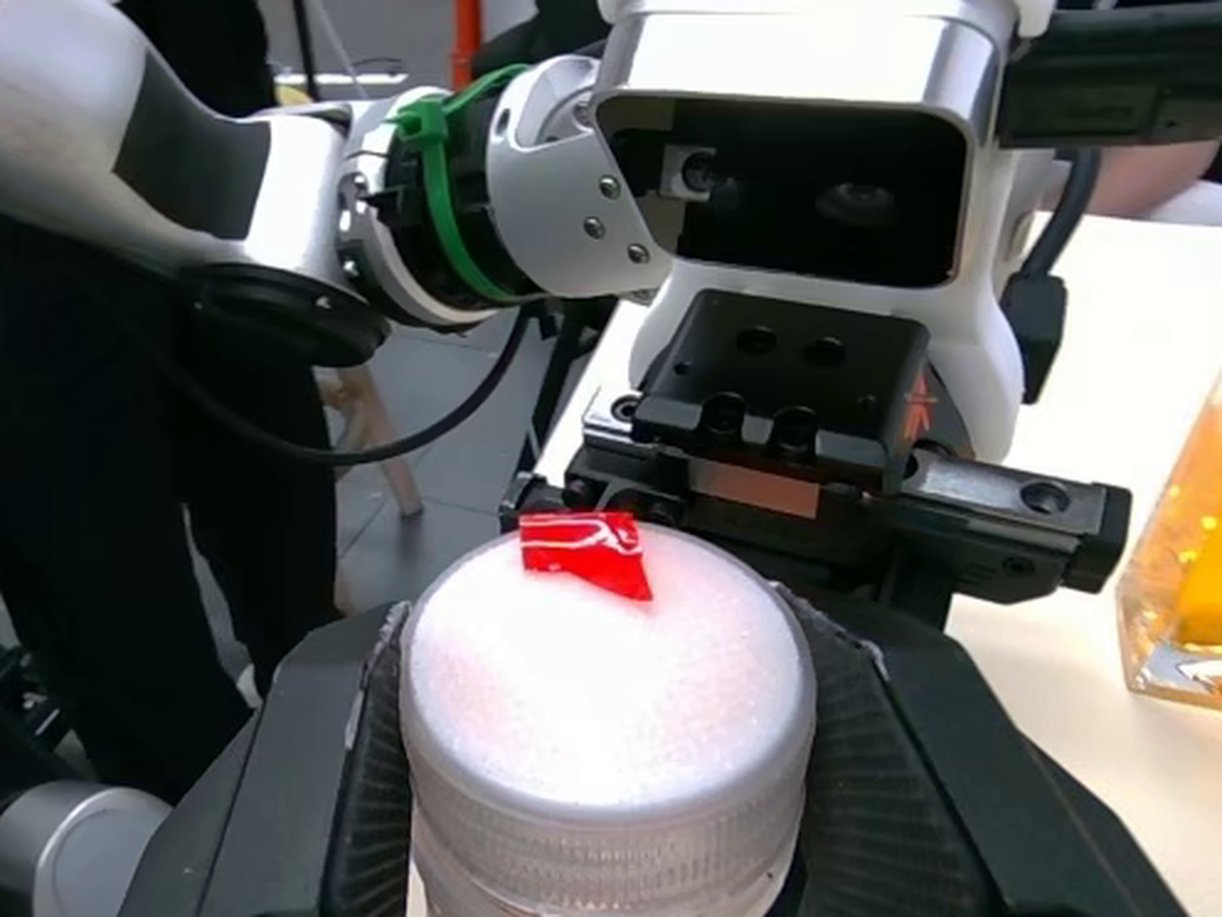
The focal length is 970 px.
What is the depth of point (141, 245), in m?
0.283
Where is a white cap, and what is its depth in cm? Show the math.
Pixel: (607, 745)
Edges: (410, 755), (806, 755)
Size in the image = 806 - 410 = 396 px
Actual size ≈ 3.3 cm
Depth = focal length * actual size / size in the image = 970 * 3.3 / 396 = 8.1 cm
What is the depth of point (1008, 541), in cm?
12.2
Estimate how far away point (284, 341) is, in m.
0.303
